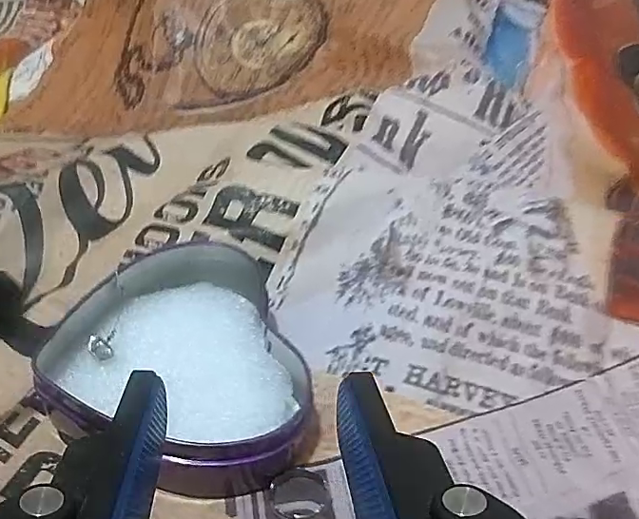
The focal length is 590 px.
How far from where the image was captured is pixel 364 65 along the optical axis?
0.446 meters

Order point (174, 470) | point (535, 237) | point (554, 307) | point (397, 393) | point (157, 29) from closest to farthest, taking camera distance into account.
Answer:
point (174, 470) < point (397, 393) < point (554, 307) < point (535, 237) < point (157, 29)

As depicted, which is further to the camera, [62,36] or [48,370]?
[62,36]

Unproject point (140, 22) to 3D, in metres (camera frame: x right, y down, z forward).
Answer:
(-0.174, -0.238, 0.534)

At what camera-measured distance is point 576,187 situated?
0.379 metres

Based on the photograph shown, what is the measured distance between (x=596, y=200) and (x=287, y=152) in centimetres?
23.6

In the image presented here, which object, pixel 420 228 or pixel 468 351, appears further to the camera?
pixel 420 228

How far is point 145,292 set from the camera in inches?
9.40

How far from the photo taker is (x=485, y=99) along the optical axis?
384 millimetres

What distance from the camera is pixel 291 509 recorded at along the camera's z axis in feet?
0.642

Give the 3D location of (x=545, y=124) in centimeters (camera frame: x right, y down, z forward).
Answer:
(16.5, -9.5, 39.5)

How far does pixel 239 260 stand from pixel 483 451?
125mm

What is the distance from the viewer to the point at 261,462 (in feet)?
0.616

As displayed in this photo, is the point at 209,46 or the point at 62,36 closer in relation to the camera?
the point at 209,46

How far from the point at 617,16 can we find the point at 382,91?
0.363m

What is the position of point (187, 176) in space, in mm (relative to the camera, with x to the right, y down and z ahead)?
(-74, -47, 325)

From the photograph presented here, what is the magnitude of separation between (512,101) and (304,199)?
197 mm

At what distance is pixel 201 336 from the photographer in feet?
0.748

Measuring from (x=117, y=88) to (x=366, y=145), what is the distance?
0.310 m

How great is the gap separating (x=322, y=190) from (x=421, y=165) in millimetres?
91

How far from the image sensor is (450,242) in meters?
0.280

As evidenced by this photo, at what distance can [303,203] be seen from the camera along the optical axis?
28.5 cm

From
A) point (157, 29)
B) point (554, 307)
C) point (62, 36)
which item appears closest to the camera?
point (554, 307)
